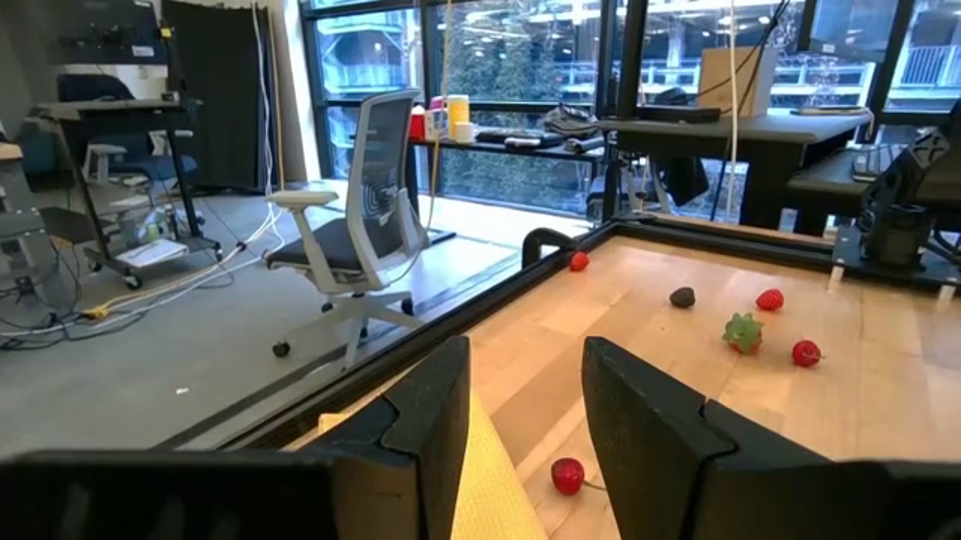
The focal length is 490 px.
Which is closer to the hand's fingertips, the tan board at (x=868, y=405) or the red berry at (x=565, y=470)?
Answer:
The red berry.
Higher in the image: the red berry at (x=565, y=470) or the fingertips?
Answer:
The fingertips.
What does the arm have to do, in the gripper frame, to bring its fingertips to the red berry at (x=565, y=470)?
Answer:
Right: 0.042 m, down: 0.172 m, forward: 0.156 m.
